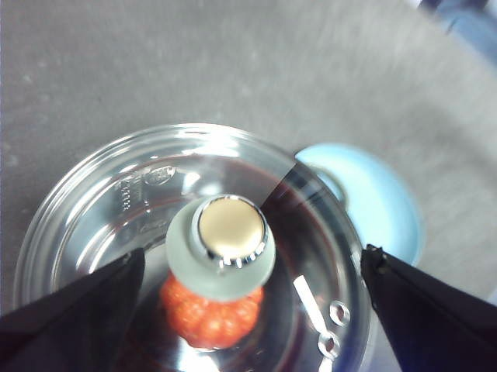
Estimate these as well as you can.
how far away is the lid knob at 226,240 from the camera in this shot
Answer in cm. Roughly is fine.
Around 20 cm.

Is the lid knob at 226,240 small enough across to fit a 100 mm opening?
Yes

